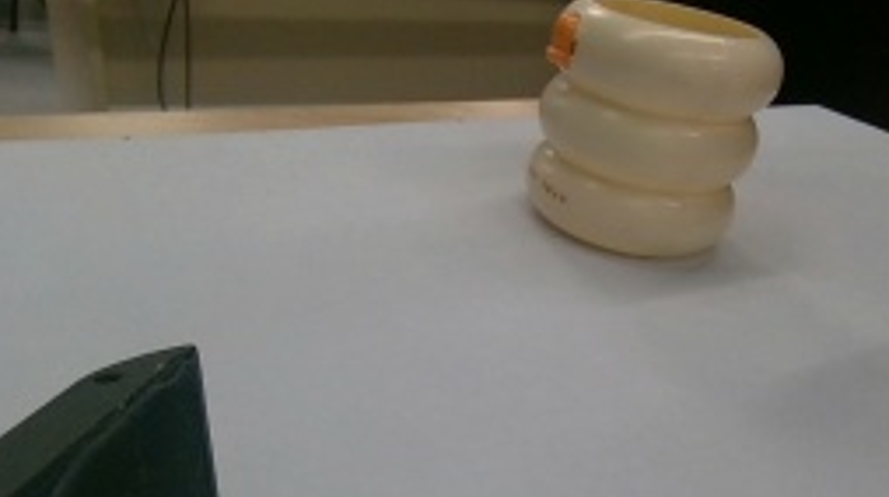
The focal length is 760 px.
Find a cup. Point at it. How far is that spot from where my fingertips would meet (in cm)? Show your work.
Where the fingertips would meet: pixel (572, 374), depth ≈ 11.2 cm
Cup: pixel (656, 127), depth ≈ 32.1 cm
Forward = object depth - fingertip depth = 32.1 - 11.2 = 20.9 cm
Right of the fingertips ≈ 5.4 cm
Down from the fingertips ≈ -10.1 cm
Total distance = sqrt(forward^2 + right^2 + down^2) = sqrt(20.9^2 + 5.4^2 + (-10.1)^2) = 23.8 cm
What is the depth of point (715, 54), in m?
0.305
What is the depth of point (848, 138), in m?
0.614
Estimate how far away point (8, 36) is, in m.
2.792
